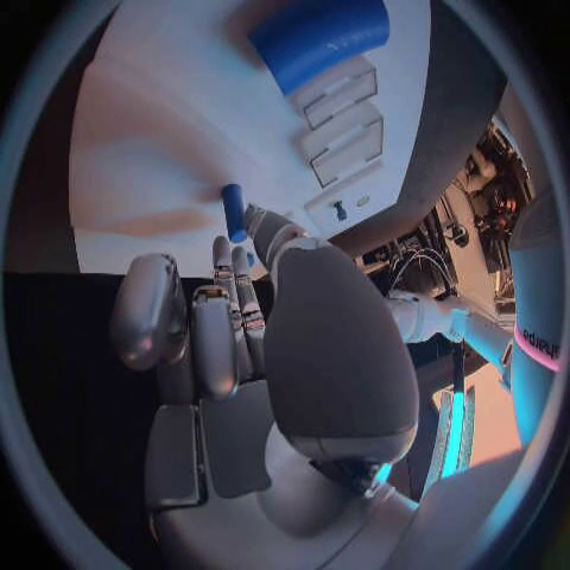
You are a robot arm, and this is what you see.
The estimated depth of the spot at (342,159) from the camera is 12.0cm.
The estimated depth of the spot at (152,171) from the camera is 8.2cm.
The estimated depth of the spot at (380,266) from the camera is 142.1cm.
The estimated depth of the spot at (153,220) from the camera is 12.0cm.
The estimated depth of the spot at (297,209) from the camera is 20.1cm.
